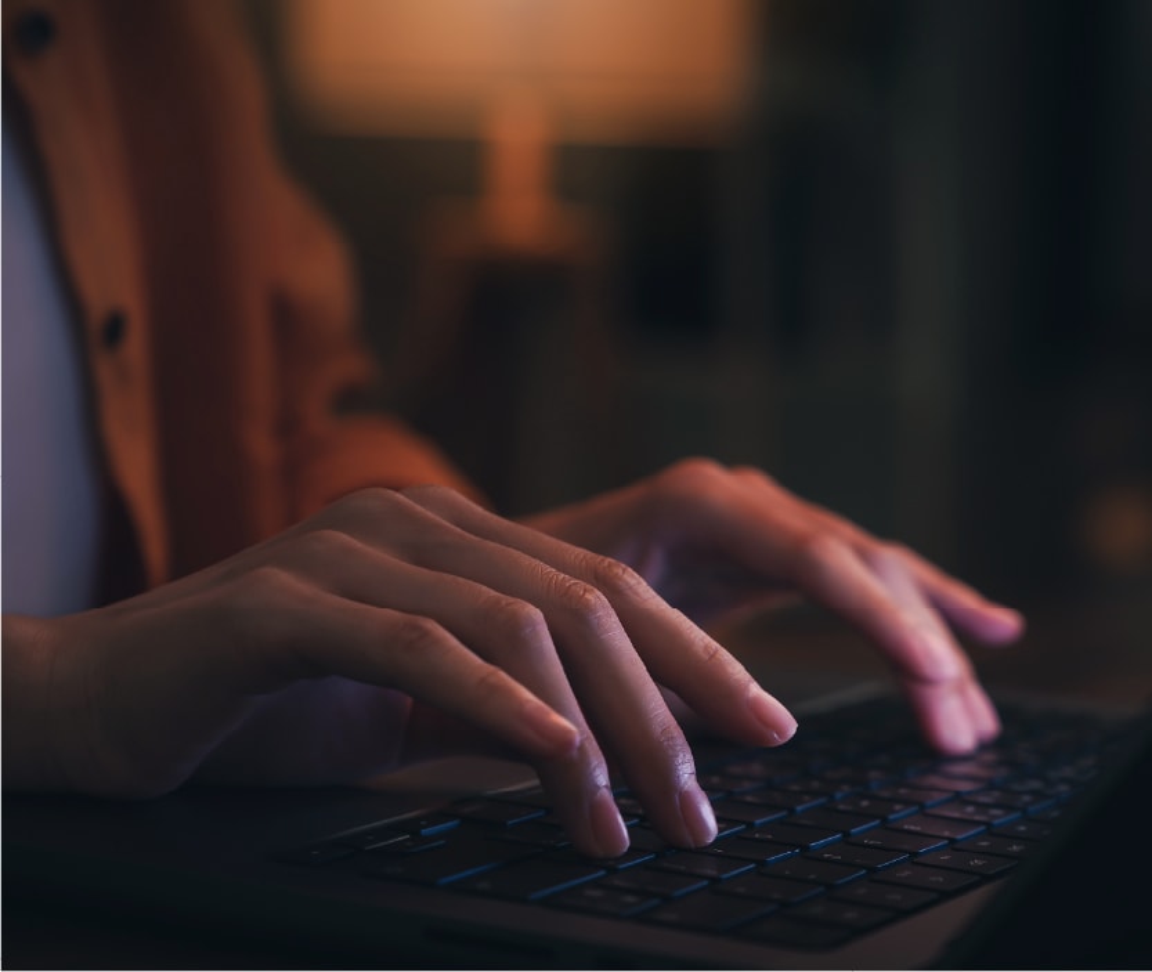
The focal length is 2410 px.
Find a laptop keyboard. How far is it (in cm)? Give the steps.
Position in the image: (773, 838)
Opposite edges: (289, 859), (1098, 769)
Apparent size = √((1098 − 289)² + (859 − 769)²) = 814 px
Physical size ≈ 19.0 cm
Distance from the camera = focal length × physical size / apparent size = 2410 × 19.0 / 814 = 56.3 cm
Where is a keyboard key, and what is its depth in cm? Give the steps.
Position in the image: (440, 862)
Opposite edges: (361, 870), (530, 852)
Apparent size = √((530 − 361)² + (870 − 852)²) = 170 px
Physical size ≈ 3.8 cm
Distance from the camera = focal length × physical size / apparent size = 2410 × 3.8 / 170 = 53.9 cm
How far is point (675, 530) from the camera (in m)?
0.769
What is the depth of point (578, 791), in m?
0.538
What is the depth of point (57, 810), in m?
0.574
